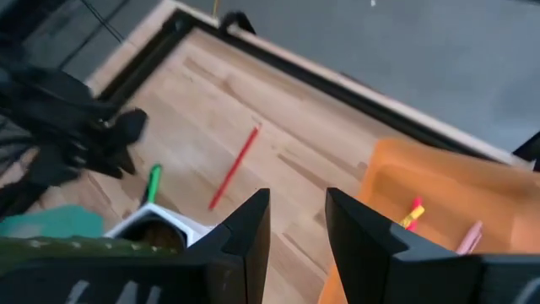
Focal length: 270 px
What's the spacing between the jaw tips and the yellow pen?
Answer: Approximately 31.7 cm.
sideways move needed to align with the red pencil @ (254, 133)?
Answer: Roughly 4.8 cm to the left for the red pencil @ (254, 133).
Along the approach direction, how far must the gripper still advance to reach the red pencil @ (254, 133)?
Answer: 38.2 cm from the fingertips.
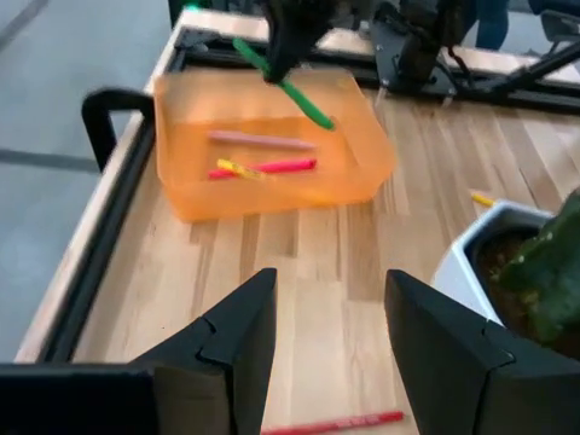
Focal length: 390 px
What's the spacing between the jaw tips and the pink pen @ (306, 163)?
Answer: Approximately 39.1 cm.
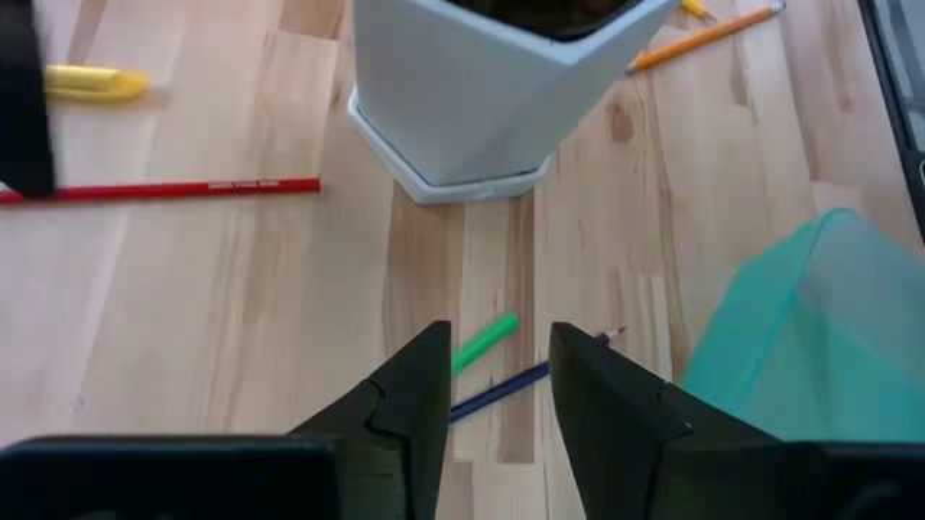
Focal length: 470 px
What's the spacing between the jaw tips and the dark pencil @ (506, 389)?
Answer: Approximately 15.4 cm.
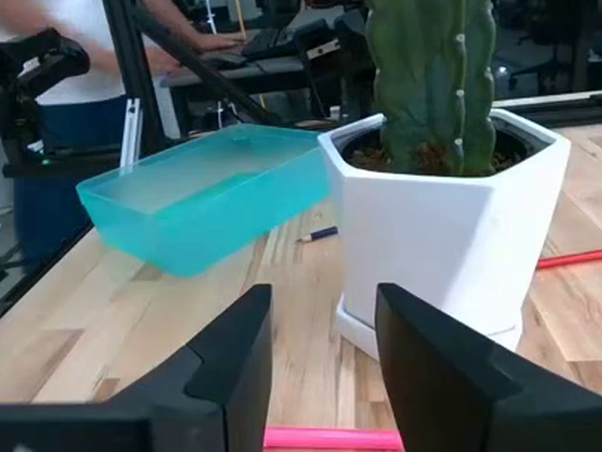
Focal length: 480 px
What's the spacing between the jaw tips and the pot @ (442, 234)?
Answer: Approximately 15.5 cm.
